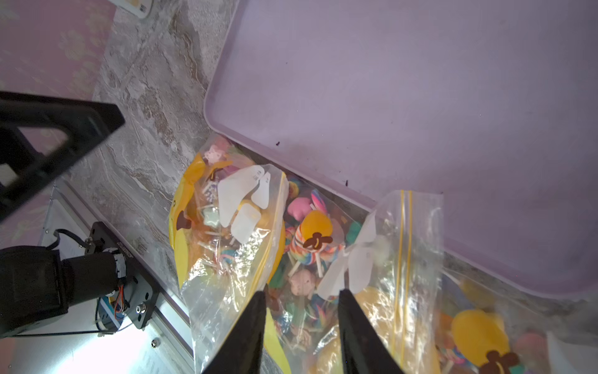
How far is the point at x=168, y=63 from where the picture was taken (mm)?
332 mm
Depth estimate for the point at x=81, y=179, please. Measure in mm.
428 mm
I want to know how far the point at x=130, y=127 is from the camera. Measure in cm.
36.5 cm
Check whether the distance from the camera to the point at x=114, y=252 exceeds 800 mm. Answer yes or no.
No
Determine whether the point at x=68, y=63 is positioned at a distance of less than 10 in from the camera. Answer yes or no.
No
